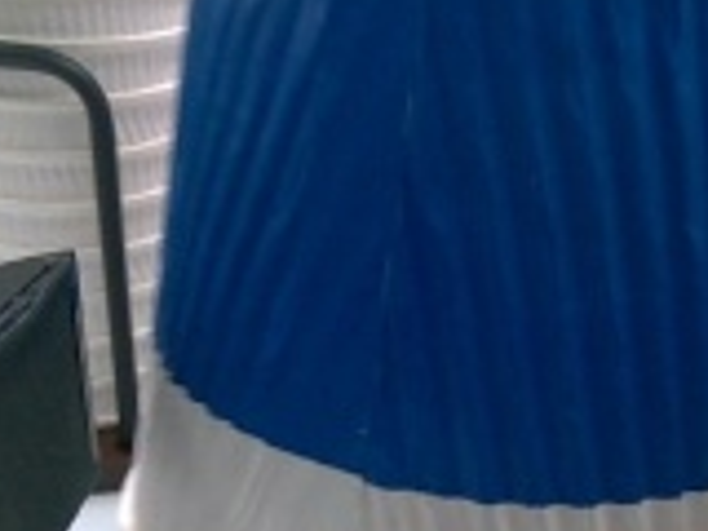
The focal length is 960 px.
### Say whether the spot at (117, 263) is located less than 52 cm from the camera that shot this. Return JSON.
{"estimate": true}

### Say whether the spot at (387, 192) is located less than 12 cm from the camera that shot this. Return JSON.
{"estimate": true}

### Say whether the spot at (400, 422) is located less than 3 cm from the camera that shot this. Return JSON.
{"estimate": false}

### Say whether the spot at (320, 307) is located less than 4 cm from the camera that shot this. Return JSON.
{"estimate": false}

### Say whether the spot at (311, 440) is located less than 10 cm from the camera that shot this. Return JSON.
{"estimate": true}

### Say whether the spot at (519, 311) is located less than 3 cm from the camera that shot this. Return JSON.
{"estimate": false}

